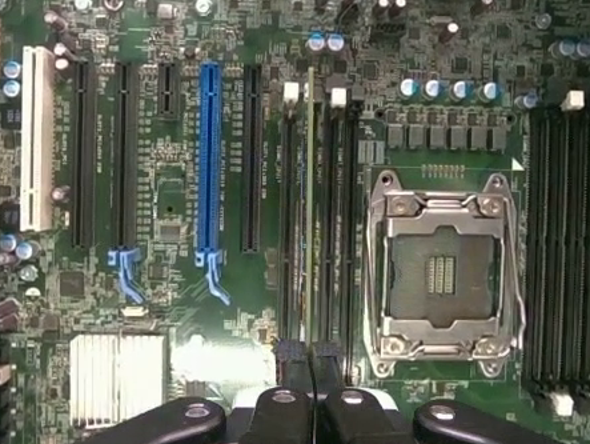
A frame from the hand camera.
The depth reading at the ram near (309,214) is 10.0 inches.
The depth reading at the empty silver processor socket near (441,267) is 10.4 inches.
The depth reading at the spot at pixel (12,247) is 9.7 inches.
